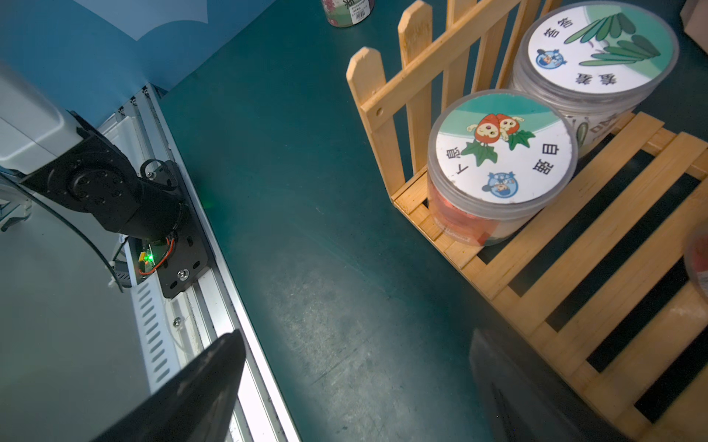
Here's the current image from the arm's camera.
Query: I'm aiming for the jar at pixel (502, 148): left or right from here? Format: JSON
Result: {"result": "right"}
Query: Along the gripper's forward direction, how far do the fingertips have left to the jar at pixel (502, 148), in m? Format: JSON
Result: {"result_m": 0.094}
